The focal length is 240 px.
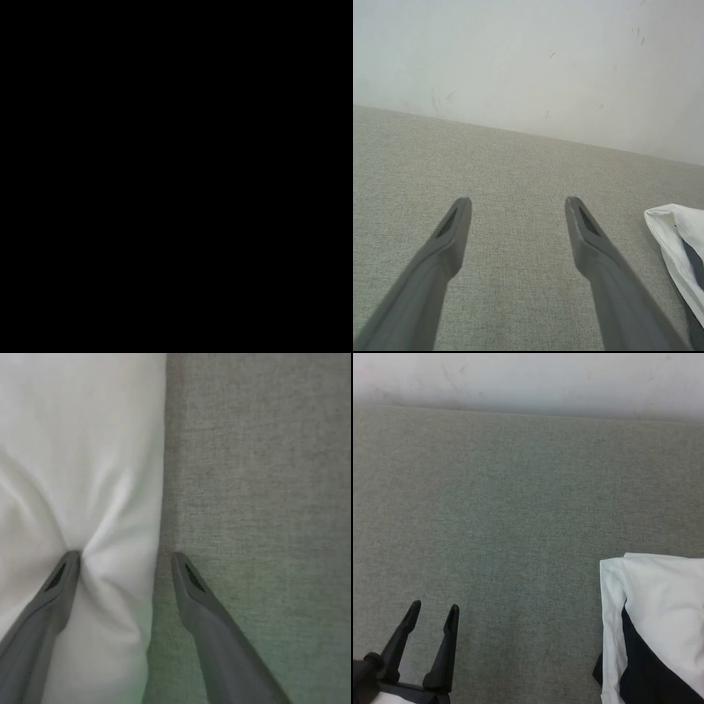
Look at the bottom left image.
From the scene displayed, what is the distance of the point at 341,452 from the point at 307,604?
63 mm

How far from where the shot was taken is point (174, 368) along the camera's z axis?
0.12m

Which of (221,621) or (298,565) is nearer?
(221,621)

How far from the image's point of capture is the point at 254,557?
0.352ft

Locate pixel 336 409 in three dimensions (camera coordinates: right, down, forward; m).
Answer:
(0.066, -0.050, 0.112)

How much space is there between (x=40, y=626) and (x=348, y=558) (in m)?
0.11

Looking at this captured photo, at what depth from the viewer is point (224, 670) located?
0.212ft

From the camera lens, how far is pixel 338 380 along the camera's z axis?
0.11 meters

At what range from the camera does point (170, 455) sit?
113 mm

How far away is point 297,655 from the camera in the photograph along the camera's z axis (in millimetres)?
104

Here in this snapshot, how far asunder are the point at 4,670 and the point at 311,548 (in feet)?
0.37

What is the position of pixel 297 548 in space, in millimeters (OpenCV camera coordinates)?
(47, 8, 107)

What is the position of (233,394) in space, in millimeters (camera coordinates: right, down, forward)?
(26, -61, 116)

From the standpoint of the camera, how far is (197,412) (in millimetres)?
115

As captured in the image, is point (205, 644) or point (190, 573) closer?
point (205, 644)

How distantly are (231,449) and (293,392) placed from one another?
0.04m

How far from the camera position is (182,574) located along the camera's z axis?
9.4 centimetres

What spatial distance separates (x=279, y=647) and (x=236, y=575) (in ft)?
0.10

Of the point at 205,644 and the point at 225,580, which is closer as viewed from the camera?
the point at 205,644

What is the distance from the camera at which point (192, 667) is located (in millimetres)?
105

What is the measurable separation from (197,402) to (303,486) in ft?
0.19
